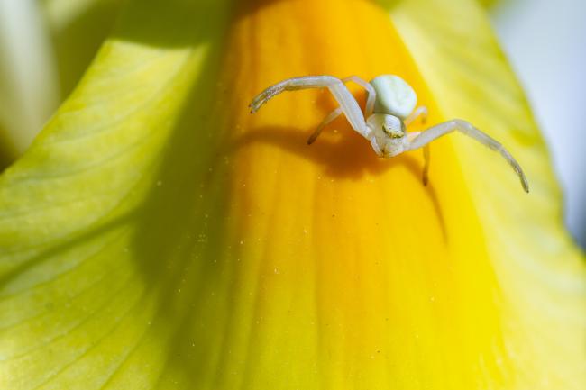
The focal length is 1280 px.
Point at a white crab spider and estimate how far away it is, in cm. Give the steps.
Pixel: (385, 115)
Opposite edges: (271, 86), (520, 167)
Size in the image = √((520 - 271)² + (167 - 86)²) = 262 px
Real size ≈ 1.5 cm
Distance from the camera = focal length · real size / size in the image = 1280 · 1.5 / 262 = 7.3 cm
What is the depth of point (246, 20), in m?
0.08
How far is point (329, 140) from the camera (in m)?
0.07
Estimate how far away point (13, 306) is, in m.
0.07
